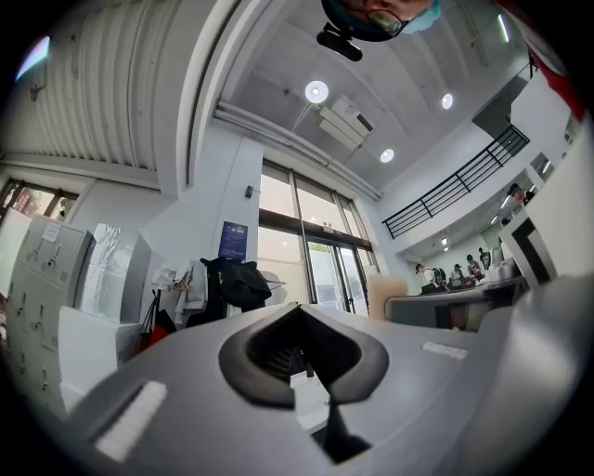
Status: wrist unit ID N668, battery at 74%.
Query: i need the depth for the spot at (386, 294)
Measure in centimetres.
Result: The depth is 13 cm.
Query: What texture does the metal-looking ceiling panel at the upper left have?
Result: Ridged, with parallel grooves
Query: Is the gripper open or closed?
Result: Partly open
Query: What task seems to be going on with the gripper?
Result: No clear task is going on, as the gripper is just facing a room and isn't holding anything.
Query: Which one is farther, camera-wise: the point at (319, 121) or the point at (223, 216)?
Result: Farther: the point at (319, 121)
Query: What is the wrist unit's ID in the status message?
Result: The wrist unit's ID is N668.
